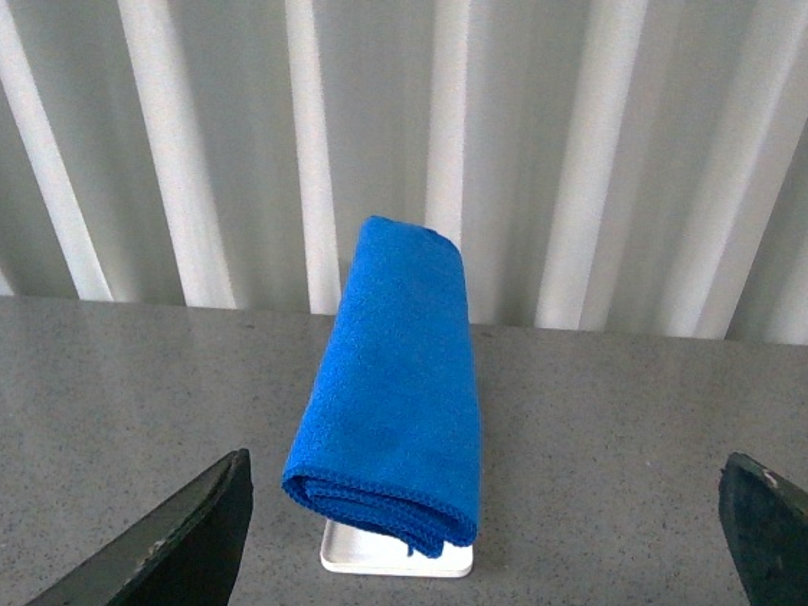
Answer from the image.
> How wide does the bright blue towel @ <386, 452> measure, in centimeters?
I'd estimate 10.3 cm.
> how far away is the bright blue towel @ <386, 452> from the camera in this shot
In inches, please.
Estimated at 12.1 in.
